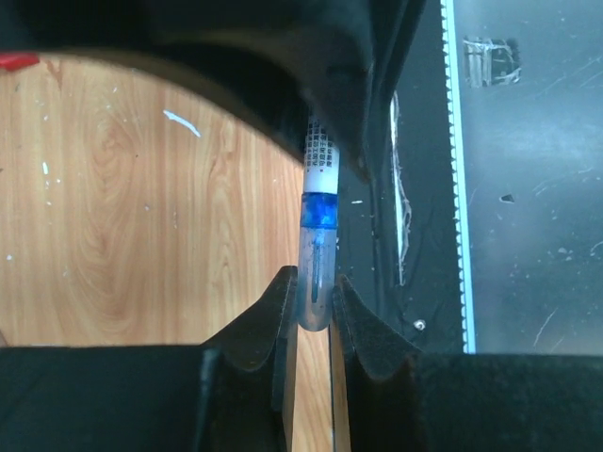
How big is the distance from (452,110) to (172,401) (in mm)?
377

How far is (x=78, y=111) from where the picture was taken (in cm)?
31.6

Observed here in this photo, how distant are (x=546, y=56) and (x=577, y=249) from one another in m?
0.185

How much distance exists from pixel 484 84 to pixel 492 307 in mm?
203

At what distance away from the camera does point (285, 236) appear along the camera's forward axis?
33.4 cm

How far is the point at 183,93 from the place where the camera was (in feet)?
1.075

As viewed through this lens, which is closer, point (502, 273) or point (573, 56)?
point (502, 273)

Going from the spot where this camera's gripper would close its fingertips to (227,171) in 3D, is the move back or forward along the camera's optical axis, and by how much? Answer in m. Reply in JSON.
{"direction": "forward", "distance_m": 0.181}

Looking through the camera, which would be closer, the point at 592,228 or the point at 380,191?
the point at 380,191

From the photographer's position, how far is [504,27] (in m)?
0.372

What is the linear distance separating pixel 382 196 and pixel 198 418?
1.056 feet

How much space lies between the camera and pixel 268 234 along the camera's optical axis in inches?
13.07

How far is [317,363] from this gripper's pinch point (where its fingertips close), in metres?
0.205

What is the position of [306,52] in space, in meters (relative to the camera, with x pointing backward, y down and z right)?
(-0.076, -0.033, 0.001)

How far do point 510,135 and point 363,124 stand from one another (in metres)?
0.314

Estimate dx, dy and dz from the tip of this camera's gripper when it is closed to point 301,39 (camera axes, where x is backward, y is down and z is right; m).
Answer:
(0.079, -0.052, -0.005)

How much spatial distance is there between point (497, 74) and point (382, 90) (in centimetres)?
29.6

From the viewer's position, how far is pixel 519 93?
37.0 cm

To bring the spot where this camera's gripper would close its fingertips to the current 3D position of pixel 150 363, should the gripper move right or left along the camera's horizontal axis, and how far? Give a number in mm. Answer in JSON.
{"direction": "left", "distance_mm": 17}

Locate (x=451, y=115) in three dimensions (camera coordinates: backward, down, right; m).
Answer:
(-0.359, -0.099, 0.135)

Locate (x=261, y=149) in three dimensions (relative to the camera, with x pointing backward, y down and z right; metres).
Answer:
(-0.335, -0.063, -0.032)

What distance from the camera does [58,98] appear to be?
1.030 ft

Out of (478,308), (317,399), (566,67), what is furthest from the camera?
(566,67)

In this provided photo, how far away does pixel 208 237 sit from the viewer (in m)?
0.325

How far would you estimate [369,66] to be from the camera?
0.084 m

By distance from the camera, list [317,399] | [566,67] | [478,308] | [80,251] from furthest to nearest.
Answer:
1. [566,67]
2. [478,308]
3. [317,399]
4. [80,251]

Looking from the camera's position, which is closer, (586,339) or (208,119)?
(208,119)
